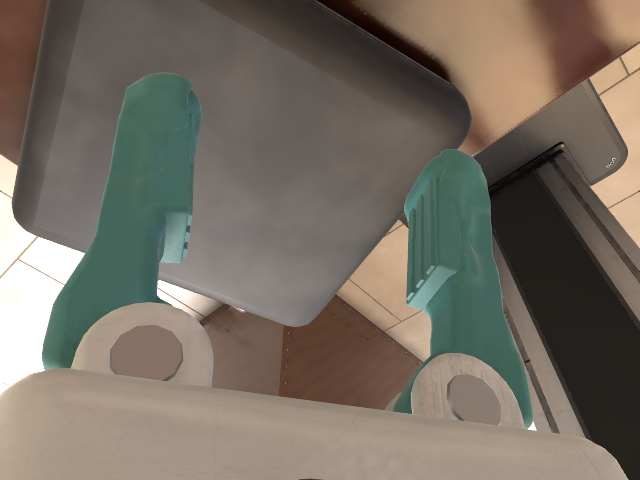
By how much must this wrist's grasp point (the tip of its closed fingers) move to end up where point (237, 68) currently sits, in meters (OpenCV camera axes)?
(-0.034, -0.052, 0.085)

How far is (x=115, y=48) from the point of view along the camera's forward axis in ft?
0.657

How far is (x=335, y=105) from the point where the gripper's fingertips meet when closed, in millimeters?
104

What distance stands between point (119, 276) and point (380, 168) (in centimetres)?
18.2

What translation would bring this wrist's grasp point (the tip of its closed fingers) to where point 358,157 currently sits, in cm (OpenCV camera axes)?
(2.1, -1.8, 11.3)

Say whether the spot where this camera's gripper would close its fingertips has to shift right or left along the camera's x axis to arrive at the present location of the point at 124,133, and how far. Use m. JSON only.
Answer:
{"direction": "left", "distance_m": 0.037}

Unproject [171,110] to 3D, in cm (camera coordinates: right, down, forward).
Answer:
(-3.1, -2.7, 9.8)

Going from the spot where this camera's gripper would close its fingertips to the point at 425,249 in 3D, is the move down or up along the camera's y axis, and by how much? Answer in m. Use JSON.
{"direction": "down", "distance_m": 0.025}

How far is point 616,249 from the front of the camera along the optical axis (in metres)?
0.661

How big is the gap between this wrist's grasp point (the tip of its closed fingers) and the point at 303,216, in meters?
0.137

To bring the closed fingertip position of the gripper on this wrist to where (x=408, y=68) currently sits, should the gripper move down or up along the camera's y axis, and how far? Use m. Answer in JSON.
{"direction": "up", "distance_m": 0.057}

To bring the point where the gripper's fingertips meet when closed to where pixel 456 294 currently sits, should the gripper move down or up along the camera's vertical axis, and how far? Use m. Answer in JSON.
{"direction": "down", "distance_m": 0.034}

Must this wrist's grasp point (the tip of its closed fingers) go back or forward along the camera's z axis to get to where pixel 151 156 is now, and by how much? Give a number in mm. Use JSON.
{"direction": "back", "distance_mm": 30}

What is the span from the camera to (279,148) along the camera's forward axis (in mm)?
231

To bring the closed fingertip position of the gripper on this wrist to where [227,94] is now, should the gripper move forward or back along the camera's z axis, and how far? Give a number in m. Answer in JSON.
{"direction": "forward", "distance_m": 0.092}

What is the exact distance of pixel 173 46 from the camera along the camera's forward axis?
0.200m

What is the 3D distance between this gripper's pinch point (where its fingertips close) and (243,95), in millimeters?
107

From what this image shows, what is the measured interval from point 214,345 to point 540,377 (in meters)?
0.942

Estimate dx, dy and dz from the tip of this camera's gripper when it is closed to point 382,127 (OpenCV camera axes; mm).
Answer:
(32, -31, 103)

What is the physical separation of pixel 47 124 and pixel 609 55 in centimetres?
28.6
